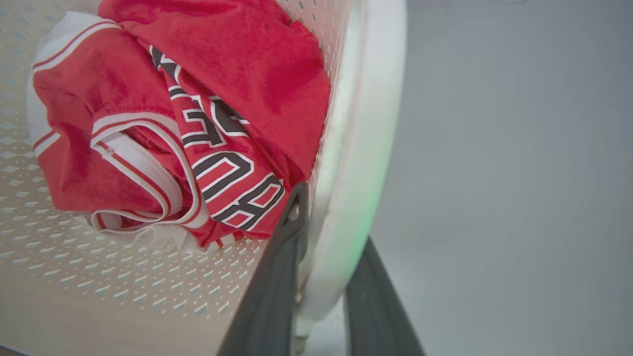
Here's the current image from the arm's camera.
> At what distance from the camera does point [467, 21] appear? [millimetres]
Its depth is about 242 millimetres.
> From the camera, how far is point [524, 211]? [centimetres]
Approximately 24.9 centimetres.
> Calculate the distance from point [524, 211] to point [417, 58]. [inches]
Best guess: 7.7 inches.
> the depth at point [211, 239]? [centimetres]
20.6 centimetres or so.
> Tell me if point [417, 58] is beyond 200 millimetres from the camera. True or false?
true
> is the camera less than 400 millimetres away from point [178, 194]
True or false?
true
